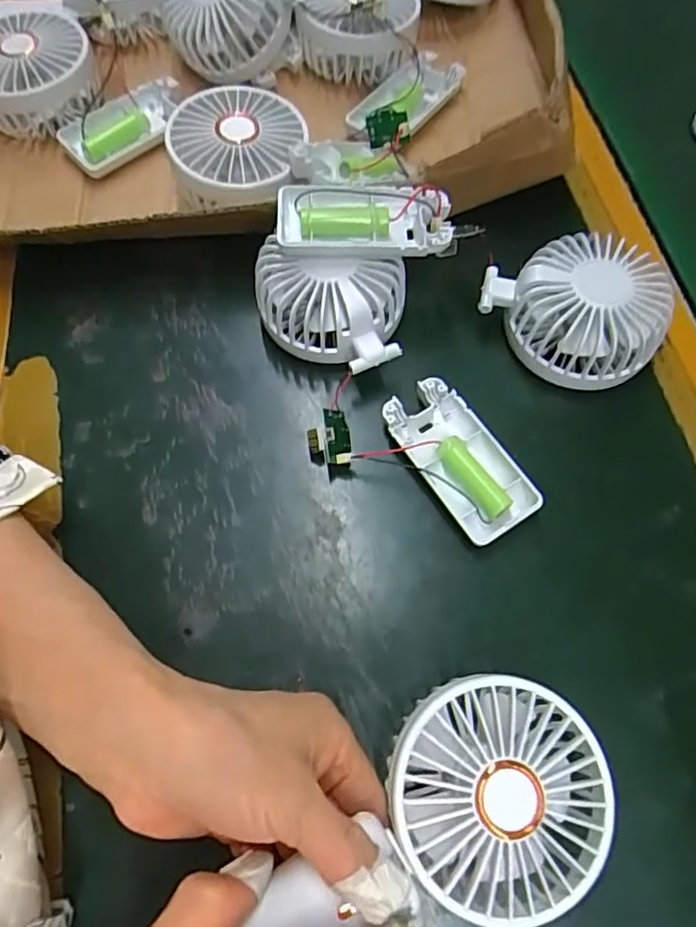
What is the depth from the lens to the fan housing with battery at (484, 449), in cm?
32.6
